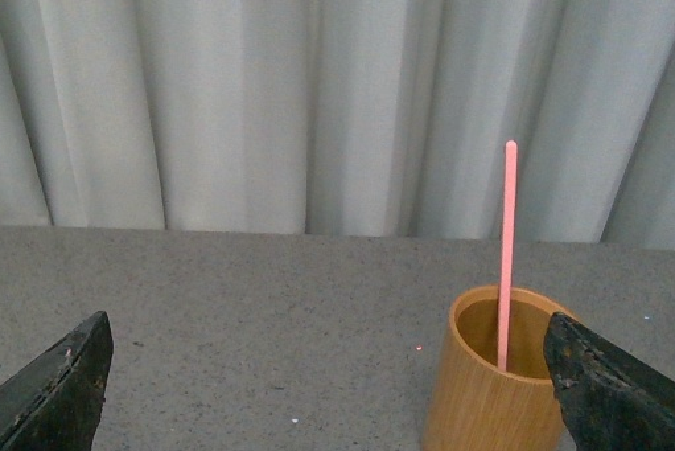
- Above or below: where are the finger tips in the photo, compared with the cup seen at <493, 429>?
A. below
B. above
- B
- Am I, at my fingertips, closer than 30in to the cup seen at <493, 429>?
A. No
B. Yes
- B
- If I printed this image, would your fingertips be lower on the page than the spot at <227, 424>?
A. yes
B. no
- B
